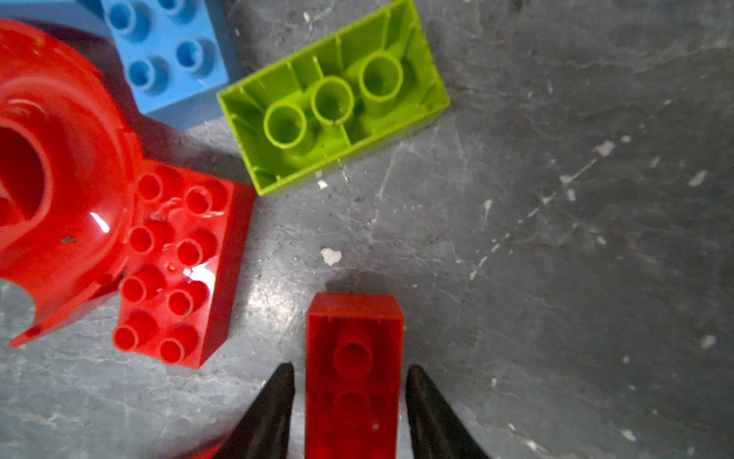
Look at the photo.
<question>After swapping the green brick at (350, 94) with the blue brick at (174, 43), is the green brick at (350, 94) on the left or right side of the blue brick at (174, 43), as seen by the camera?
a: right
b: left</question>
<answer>b</answer>
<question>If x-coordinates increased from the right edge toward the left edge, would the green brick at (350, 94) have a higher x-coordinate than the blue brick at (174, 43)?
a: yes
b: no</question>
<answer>b</answer>
